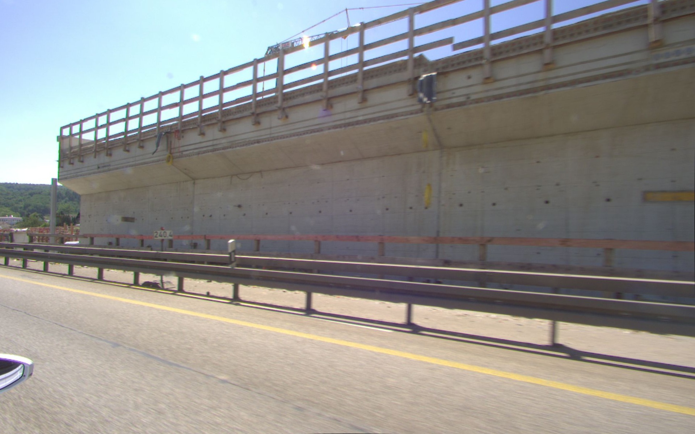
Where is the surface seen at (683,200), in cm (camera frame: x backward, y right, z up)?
(-675, 638, 42)

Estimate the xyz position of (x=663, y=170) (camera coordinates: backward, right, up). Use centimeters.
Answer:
(-691, 614, 100)

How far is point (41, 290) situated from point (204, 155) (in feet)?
19.8

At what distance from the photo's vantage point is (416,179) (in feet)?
31.3

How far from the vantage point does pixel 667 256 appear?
685 centimetres

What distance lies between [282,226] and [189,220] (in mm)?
5134

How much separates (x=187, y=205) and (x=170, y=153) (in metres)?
2.23

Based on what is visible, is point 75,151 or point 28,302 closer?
point 28,302

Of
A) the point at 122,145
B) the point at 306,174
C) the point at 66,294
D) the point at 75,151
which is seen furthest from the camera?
the point at 75,151

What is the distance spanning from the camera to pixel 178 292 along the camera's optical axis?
828 centimetres

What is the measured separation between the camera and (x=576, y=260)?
7.62 m

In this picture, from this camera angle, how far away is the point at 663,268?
271 inches

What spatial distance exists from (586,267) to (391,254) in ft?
14.8

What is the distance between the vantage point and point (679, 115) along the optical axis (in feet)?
22.0

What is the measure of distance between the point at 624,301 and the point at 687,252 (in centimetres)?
113

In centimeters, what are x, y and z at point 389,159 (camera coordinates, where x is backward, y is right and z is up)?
(-998, 117, 173)

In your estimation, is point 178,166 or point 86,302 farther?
point 178,166

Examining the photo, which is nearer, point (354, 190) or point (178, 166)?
point (354, 190)

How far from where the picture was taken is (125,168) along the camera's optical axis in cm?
1547

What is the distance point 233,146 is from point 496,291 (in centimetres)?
909

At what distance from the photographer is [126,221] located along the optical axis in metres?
17.5

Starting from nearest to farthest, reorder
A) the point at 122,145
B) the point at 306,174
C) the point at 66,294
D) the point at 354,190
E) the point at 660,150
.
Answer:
the point at 660,150
the point at 66,294
the point at 354,190
the point at 306,174
the point at 122,145

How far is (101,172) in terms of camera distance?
1662 cm
